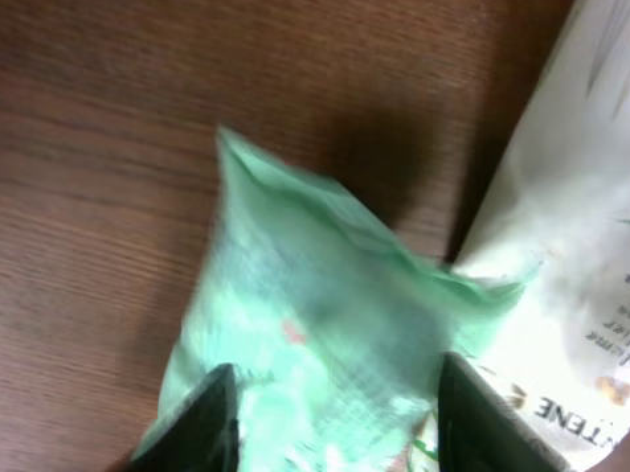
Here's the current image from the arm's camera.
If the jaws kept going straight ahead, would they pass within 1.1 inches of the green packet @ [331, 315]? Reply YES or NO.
YES

